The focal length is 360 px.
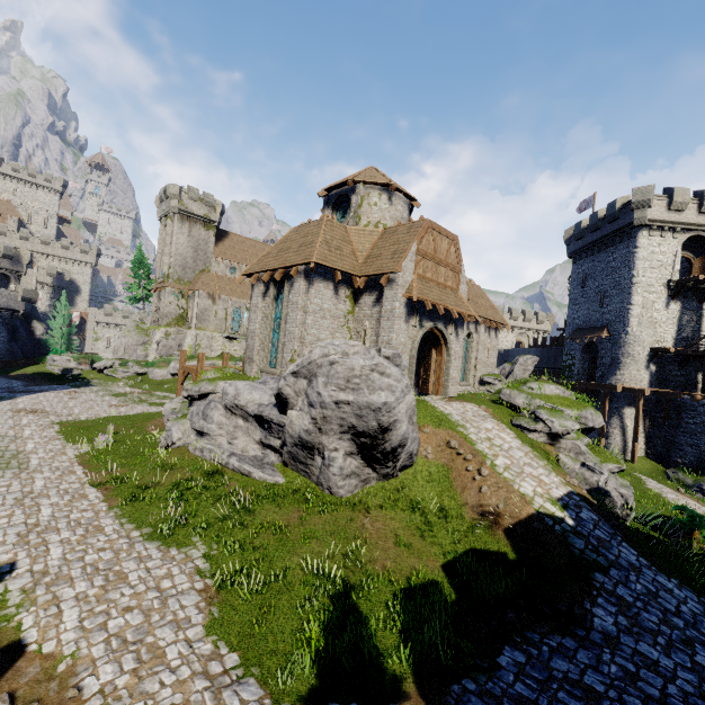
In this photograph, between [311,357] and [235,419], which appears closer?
[311,357]

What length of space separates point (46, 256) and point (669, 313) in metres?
95.1

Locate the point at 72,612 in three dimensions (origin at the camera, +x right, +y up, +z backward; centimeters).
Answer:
(-580, -538, -744)

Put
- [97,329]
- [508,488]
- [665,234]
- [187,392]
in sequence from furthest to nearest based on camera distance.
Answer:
[97,329] → [665,234] → [187,392] → [508,488]

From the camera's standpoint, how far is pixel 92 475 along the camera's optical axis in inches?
564

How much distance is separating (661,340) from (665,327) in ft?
3.93

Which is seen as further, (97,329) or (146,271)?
(97,329)

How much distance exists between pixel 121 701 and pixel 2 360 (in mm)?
58969

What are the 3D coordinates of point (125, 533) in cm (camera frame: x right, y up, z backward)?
(-663, -528, -1049)

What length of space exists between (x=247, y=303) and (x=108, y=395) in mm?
27466

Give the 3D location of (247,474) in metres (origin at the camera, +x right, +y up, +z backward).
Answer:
(-4.18, -4.85, -14.27)

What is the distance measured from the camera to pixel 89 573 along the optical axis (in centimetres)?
860

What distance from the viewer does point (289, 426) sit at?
1317 centimetres

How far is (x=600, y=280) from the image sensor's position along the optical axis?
35451mm

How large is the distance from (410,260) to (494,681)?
49.6 feet

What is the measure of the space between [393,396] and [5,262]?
66862 mm

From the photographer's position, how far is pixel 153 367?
42396 millimetres

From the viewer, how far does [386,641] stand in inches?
297

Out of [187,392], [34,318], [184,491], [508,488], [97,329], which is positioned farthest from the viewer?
[97,329]

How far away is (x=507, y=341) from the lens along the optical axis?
58824 millimetres

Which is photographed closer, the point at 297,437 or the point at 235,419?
the point at 297,437

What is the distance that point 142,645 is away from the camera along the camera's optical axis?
6.76 m

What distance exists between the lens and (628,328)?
31.2 metres
